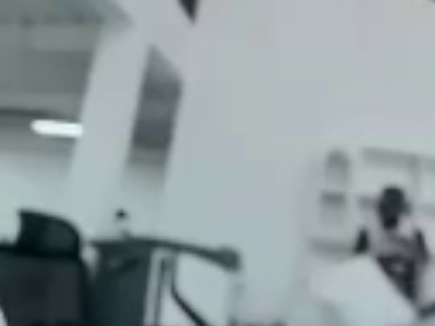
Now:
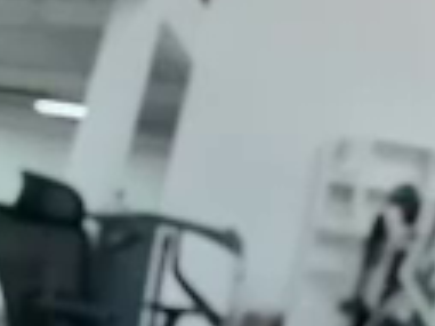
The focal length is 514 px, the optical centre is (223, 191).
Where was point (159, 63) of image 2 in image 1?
[149, 83]
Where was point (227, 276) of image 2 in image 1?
[225, 293]
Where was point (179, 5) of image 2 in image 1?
[166, 27]
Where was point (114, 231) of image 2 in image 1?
[112, 257]
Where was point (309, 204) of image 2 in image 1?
[304, 213]
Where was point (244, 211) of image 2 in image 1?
[240, 224]
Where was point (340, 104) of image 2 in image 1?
[329, 114]
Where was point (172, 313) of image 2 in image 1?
out of view
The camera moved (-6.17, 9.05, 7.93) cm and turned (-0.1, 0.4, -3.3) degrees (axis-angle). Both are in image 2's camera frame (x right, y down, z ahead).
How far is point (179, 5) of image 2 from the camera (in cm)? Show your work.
Match in image 1: (166, 27)
Lens distortion: too large to triangulate
Depth by eye ≈ 335.8 cm
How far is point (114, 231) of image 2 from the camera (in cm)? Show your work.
Match in image 1: (112, 257)
Lens distortion: small
Corrected for the turn = (112, 257) rotated by (0.1, -0.4, 3.3) degrees = (105, 250)
Shift in y = 250 - 231 = 19 px
Pixels from centre = 250 - 191 = 59 px
Depth = (focal length * move down - pixels from centre * move ahead) / shift = (514 * 9.05 - 59 * 7.93) / 19 = (4651.7 - 467.87) / 19 = 4183.83 / 19 = 220.2 cm
